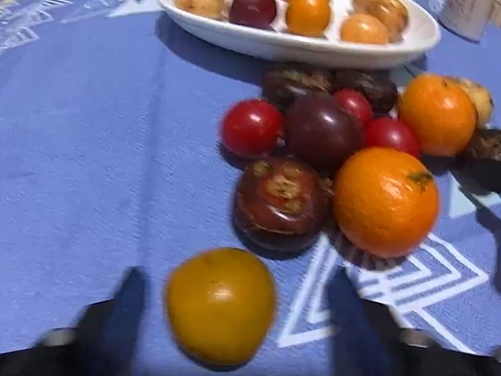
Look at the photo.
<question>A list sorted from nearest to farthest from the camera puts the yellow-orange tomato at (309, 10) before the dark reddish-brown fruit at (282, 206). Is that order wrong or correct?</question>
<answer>wrong</answer>
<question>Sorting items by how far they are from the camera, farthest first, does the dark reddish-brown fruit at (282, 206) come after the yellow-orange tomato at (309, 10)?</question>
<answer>yes</answer>
